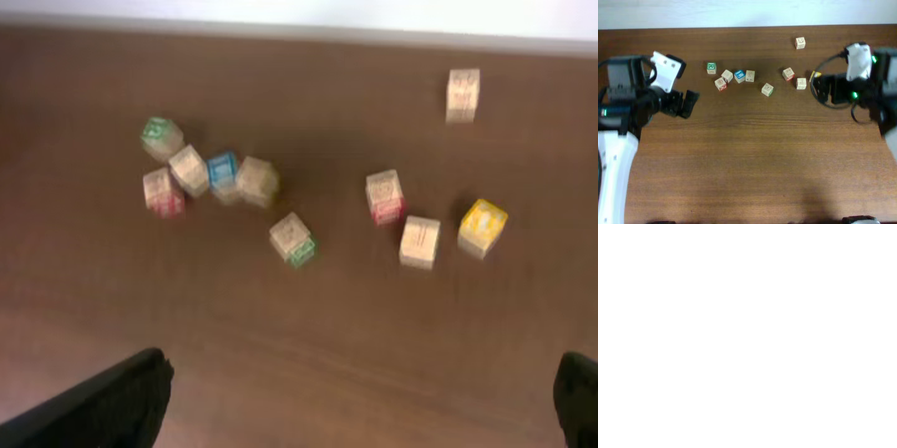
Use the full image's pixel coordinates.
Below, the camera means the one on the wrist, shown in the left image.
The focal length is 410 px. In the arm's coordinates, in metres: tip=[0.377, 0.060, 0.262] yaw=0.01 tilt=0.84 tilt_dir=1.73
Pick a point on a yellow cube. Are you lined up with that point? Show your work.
Yellow cube: at (482, 226)
Spot straight below the gripper: (412, 388)
Error right in the picture ≈ 0.068 m
Error up in the picture ≈ 0.132 m
Picture right, in the arm's axes = (cos(yaw), sin(yaw)) = (cos(0.01), sin(0.01)) = (1.000, 0.010)
Picture up, in the arm's axes = (-sin(yaw), cos(yaw)) = (-0.010, 1.000)
Move = error right · picture right + error up · picture up = 0.068 · (1.000, 0.010) + 0.132 · (-0.010, 1.000) = (0.067, 0.133) m
New position = tip + move = (0.377, 0.060) + (0.067, 0.133) = (0.444, 0.193) m
Distance to move = √(0.067² + 0.133²) = 0.149 m
Lined up (within 0.02 m)? 0.149 ≥ 0.02, so no
